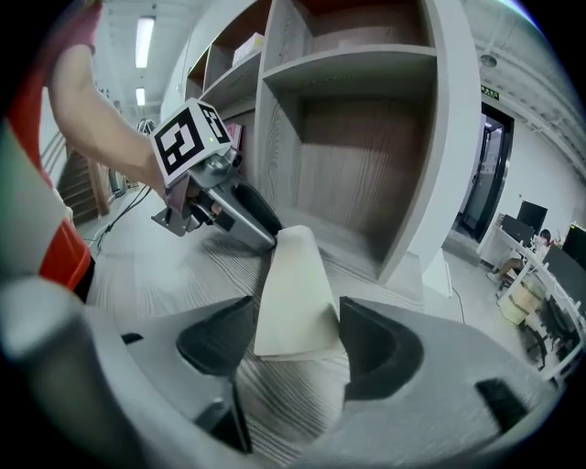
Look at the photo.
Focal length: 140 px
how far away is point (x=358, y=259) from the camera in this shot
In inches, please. The depth is 8.1 in.
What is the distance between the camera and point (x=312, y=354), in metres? 0.073 m, roughly.
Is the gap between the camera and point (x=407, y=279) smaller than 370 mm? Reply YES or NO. YES
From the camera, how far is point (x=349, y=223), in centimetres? 30.4 cm, roughly.
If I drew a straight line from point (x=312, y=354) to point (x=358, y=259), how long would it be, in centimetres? Around 16.5 cm.
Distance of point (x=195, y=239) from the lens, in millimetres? I'd estimate 221 mm.
